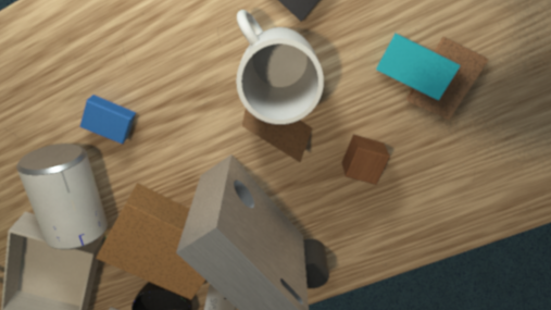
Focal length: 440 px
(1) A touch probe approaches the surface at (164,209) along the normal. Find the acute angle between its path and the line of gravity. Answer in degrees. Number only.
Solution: 90
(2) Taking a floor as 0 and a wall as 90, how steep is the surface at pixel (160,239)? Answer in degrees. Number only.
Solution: 0
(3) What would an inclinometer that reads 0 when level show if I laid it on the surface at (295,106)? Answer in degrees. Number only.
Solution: 88
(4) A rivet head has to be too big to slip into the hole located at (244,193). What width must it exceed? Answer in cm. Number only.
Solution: 3.8
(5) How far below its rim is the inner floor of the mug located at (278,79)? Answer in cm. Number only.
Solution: 8.3
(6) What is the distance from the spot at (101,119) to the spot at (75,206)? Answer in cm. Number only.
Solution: 10.5
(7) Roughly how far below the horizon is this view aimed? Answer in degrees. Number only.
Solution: 64
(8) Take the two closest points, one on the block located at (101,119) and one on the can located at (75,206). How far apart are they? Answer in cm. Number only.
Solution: 2.6
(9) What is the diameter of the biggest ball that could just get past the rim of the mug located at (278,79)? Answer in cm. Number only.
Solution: 7.2
